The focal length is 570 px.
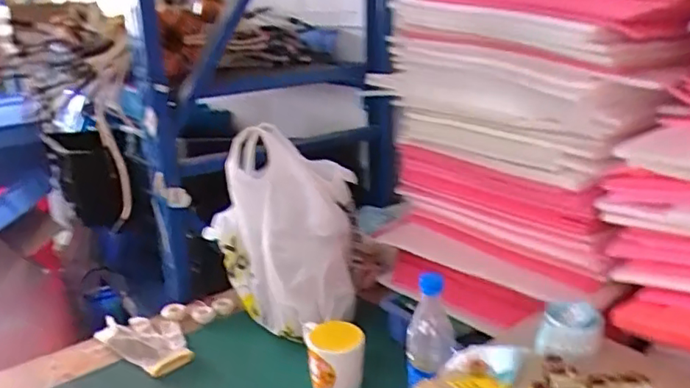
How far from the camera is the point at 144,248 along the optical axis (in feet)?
4.977

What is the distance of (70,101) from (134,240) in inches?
29.38

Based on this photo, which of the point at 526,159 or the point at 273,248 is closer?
the point at 526,159

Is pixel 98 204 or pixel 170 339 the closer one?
pixel 170 339

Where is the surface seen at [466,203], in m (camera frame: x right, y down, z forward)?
(0.211, 0.016, 0.994)

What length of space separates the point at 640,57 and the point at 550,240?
289mm

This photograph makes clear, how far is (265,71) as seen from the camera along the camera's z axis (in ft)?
4.338

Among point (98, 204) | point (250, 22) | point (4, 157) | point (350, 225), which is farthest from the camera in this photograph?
point (4, 157)

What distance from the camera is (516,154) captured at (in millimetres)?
877

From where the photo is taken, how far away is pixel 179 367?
96.7cm

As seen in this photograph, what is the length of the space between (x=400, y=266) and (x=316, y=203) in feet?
0.732

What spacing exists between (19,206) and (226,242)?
0.890 m

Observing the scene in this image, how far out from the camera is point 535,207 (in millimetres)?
869

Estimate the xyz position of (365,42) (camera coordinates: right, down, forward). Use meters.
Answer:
(0.055, -0.395, 1.500)

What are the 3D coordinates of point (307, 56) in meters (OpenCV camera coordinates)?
(-0.091, -0.329, 1.377)

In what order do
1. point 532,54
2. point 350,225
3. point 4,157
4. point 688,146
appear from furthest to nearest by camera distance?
point 4,157, point 350,225, point 532,54, point 688,146

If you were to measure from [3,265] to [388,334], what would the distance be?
45.52 inches

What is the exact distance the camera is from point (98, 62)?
121.3cm

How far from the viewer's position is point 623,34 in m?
0.719

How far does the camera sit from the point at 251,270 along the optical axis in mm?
998

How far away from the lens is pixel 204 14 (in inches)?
50.89

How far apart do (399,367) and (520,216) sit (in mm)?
345

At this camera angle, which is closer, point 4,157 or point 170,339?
point 170,339
